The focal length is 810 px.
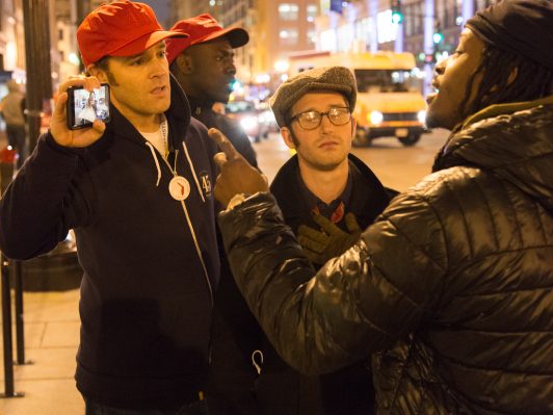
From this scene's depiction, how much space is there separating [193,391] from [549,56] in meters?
1.54

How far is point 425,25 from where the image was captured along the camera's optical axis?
59581 millimetres

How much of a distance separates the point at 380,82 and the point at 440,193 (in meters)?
27.4

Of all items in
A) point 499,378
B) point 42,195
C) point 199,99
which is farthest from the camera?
point 199,99

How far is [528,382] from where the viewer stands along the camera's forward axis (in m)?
1.62

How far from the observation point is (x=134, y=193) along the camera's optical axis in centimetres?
253

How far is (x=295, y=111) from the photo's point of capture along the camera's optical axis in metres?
2.85

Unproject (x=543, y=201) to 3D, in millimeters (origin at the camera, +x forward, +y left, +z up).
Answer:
(1595, -529, 12)

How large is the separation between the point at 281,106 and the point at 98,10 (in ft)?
2.31

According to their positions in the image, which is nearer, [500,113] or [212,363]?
[500,113]

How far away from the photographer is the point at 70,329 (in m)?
6.60

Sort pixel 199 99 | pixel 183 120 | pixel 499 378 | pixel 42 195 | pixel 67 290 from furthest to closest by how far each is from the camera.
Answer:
pixel 67 290
pixel 199 99
pixel 183 120
pixel 42 195
pixel 499 378

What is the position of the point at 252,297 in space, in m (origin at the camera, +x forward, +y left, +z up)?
(1.77, 0.05, -0.20)

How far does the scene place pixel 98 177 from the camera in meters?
2.50

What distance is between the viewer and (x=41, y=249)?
97.1 inches

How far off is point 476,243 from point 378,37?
6815 centimetres

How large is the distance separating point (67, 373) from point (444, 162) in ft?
14.7

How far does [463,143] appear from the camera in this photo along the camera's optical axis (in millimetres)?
1648

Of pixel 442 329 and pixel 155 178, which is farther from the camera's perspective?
pixel 155 178

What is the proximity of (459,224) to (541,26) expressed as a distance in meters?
0.48

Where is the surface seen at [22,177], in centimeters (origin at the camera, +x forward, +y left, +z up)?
(235, 74, 9)

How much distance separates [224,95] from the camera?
4891 millimetres

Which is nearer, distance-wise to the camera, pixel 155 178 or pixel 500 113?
pixel 500 113
